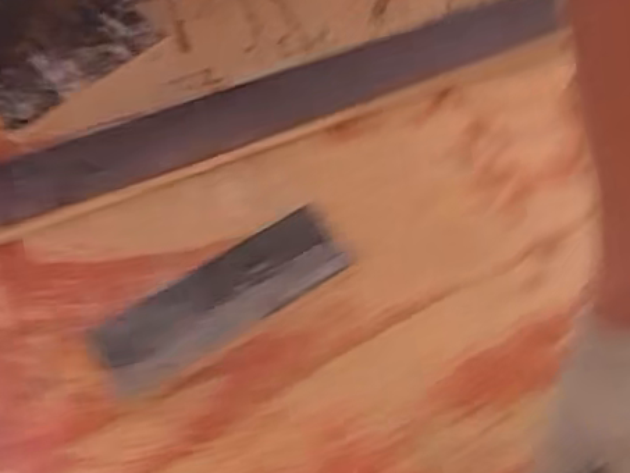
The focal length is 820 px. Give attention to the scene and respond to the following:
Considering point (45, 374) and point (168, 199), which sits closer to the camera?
point (45, 374)

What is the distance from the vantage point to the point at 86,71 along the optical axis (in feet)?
2.178

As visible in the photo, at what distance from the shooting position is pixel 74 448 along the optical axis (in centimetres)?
52.9

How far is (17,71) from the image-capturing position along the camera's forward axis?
66.8 centimetres

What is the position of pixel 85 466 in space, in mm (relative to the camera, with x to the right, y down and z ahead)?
(-147, 147, 523)

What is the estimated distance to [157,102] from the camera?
0.667 meters

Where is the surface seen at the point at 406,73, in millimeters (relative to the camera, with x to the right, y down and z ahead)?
(77, -137, 686)

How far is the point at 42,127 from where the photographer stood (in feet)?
2.107

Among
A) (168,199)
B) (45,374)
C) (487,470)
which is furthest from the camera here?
(168,199)

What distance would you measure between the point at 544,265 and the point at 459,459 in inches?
6.34

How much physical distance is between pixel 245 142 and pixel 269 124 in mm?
28

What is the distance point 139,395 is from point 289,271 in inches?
5.16

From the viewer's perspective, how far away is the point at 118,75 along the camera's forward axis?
669 mm

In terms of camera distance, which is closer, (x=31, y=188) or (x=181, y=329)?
(x=181, y=329)

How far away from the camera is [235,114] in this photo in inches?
26.17

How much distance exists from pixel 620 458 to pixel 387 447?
14.2 centimetres

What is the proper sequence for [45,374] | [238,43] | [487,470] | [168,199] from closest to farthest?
1. [487,470]
2. [45,374]
3. [168,199]
4. [238,43]

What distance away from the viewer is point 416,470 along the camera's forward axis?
51.3 centimetres

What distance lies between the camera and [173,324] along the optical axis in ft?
1.792

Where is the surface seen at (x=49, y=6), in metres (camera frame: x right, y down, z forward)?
(-0.216, -0.187, 0.663)

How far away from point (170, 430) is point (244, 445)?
5.0cm

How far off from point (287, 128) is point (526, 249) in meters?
0.212

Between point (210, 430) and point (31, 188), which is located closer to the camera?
point (210, 430)
